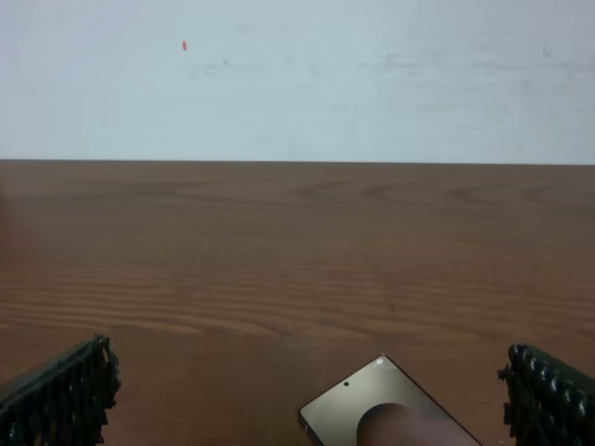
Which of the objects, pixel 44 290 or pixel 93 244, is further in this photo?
pixel 93 244

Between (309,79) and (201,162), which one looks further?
(201,162)

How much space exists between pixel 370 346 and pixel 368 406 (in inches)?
2.35

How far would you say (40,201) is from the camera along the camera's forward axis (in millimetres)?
535

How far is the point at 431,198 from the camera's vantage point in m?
0.51

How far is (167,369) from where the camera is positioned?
0.30 m

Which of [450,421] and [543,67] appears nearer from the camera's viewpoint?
[450,421]

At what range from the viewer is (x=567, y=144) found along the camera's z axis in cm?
57.5

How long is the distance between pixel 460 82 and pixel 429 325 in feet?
1.22

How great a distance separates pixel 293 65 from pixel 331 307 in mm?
356

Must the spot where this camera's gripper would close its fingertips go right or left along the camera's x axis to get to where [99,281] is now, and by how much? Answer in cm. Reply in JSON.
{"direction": "left", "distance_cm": 19.0}

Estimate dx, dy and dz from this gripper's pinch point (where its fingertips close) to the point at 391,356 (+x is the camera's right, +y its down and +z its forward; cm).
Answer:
(6.7, 6.6, 20.4)

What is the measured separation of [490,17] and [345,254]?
0.36 metres

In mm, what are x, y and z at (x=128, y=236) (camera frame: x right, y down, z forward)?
(-187, 15, 457)

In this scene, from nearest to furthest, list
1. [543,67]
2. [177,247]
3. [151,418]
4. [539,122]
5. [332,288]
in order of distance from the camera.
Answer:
[151,418], [332,288], [177,247], [543,67], [539,122]

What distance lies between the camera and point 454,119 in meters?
0.57

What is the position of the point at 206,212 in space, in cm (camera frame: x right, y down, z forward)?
(-11.0, -1.3, 49.6)

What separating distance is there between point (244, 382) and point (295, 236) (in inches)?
7.49

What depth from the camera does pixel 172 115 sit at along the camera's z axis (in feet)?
1.98

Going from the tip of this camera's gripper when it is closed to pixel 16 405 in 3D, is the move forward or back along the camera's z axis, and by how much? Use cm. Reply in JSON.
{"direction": "back", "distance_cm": 2.6}

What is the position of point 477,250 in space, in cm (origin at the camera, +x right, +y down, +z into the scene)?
(18.8, 2.9, 41.0)

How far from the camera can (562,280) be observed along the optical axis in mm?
365

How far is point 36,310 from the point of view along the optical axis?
14.11 inches

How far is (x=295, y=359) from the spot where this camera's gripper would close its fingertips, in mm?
217

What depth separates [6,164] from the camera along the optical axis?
2.122 feet

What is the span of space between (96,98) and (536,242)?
2.017ft

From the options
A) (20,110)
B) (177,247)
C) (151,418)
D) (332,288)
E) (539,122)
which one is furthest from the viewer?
(20,110)
